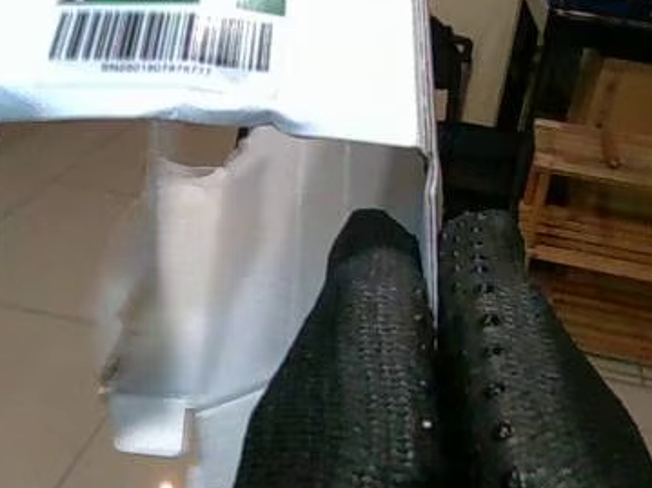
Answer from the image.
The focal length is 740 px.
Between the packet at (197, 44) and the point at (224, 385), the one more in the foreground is the packet at (197, 44).
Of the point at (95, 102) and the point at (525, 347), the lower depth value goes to the point at (525, 347).
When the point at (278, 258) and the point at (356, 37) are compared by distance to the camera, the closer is the point at (356, 37).
